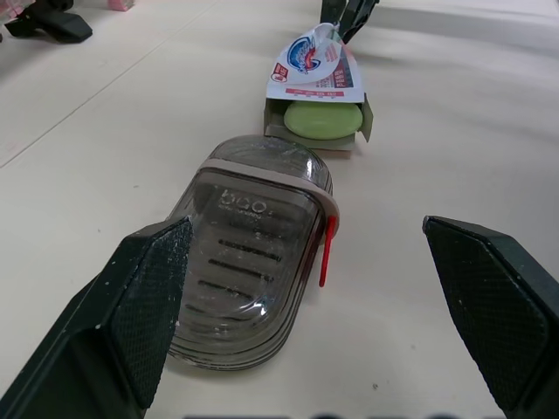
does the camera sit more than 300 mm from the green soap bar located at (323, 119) No
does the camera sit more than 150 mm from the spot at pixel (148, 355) No
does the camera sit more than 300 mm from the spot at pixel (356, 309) No
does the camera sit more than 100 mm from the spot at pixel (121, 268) No
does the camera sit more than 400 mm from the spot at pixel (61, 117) No
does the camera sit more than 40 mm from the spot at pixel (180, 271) Yes
